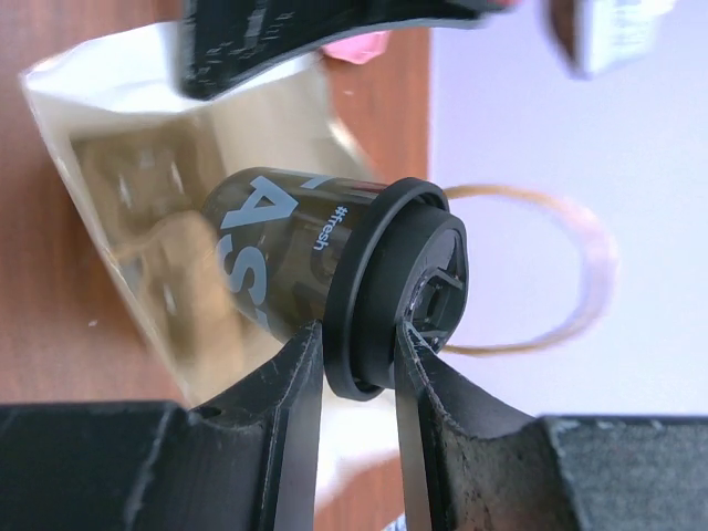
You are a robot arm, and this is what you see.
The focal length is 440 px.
Input: how far away is the black lid at (399,277) from the camera in this shot
Options: 103cm | 52cm | 27cm | 14cm
Output: 14cm
Input: So how far away from us is the takeout coffee at (277,249) in this picture?
Options: 12cm | 16cm
Output: 16cm
Input: Given 30cm, is the twine handle at (599,268) nearer the camera than that?
Options: Yes | No
Output: No
Input: Estimate how far from the lens the spot at (456,124) is.
Options: 72cm | 116cm
Output: 72cm
Input: How far are the twine handle at (599,268) and the takeout coffee at (277,249) from each other?
Options: 93cm | 56cm
Output: 56cm
